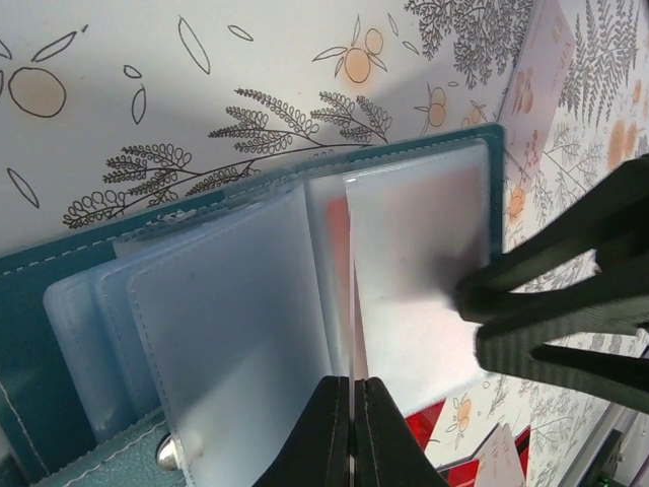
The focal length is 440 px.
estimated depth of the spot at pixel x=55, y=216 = 92 mm
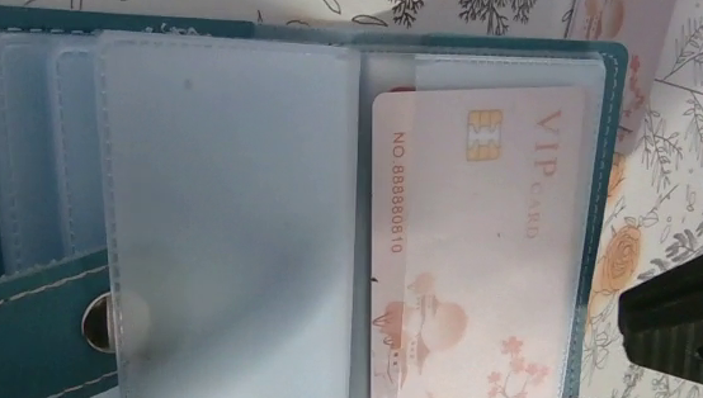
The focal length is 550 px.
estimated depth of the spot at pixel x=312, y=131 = 99 mm
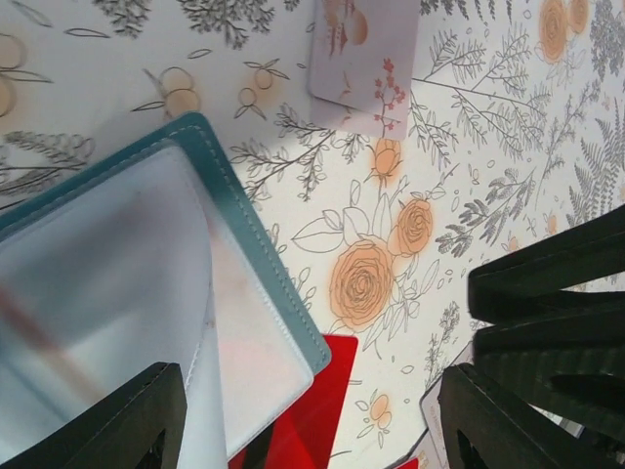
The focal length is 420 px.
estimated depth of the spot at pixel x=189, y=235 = 111 mm
